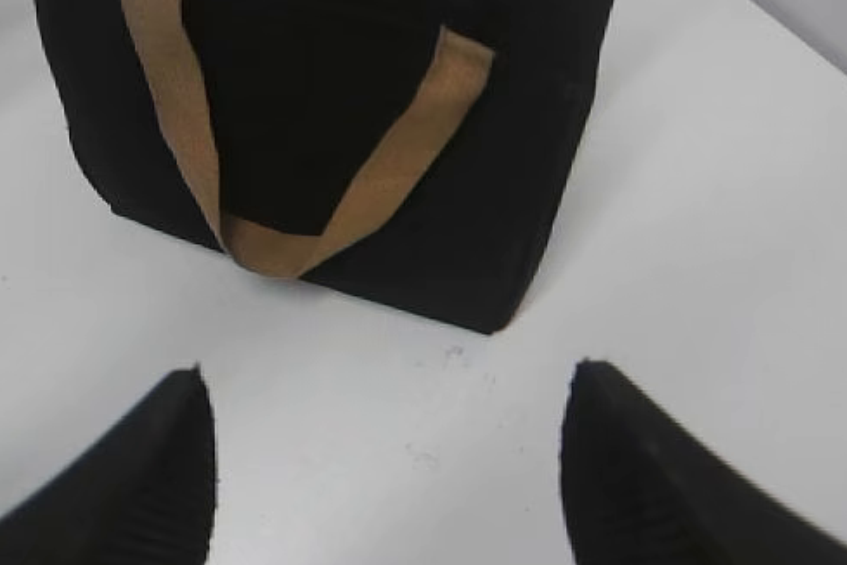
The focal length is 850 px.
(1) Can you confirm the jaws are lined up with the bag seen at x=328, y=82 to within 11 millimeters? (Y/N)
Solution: N
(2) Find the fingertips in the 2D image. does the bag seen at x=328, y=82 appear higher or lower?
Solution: higher
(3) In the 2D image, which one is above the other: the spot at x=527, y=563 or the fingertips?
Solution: the fingertips
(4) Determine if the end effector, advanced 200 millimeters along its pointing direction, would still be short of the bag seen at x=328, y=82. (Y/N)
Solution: Y
